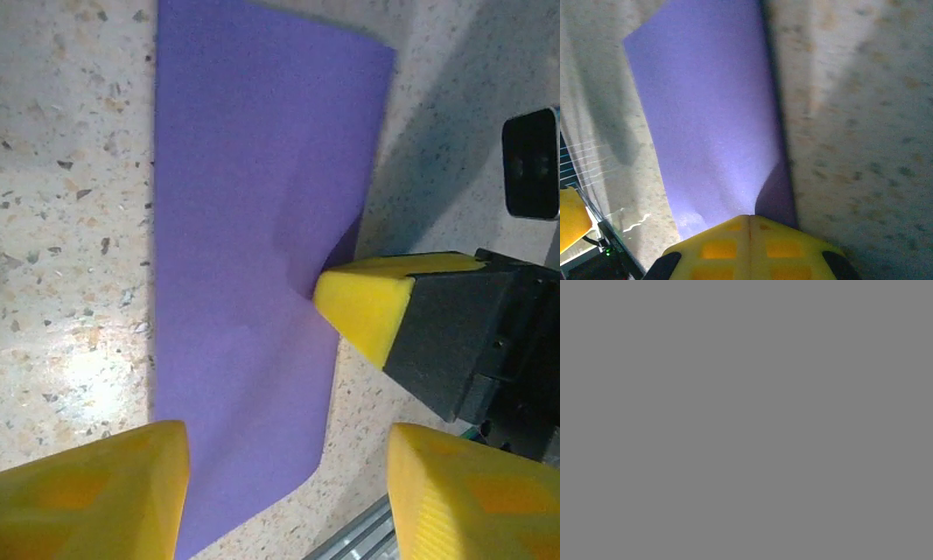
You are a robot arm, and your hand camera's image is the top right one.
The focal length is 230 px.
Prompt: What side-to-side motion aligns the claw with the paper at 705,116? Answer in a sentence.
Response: Measured sideways from the fingers, the position of the paper at 705,116 is 1.8cm to the left.

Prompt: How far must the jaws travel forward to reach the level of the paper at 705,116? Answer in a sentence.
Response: Along the tool axis, the paper at 705,116 sits beyond the tool tip by 2.1cm.

